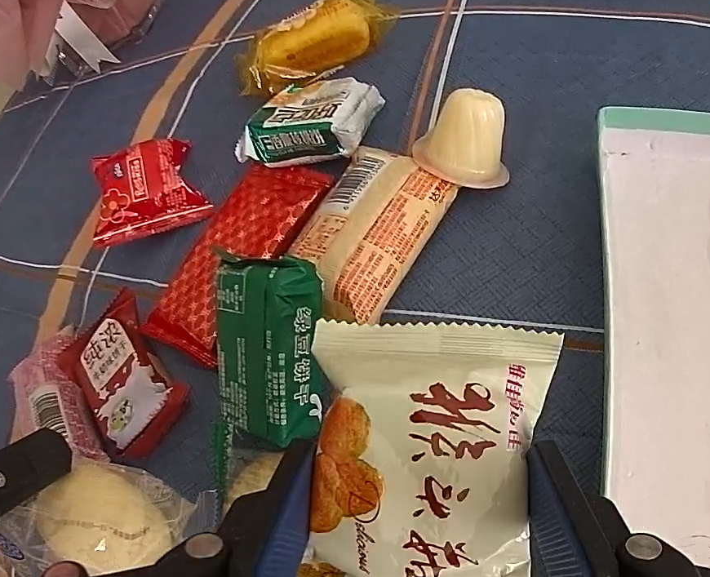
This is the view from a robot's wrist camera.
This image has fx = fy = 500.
- What's the distance to the upturned cream jelly cup from the camera position?
- About 21.5 centimeters
- Does this frame include the green foil packet?
- Yes
- Where along the depth axis is pixel (75, 402), counting from the camera?
- About 23.8 centimeters
- Please verify whether the lens is less than 14 centimeters from the long orange-and-cream biscuit pack.
- No
- Does this frame include the golden wrapped cake?
- Yes
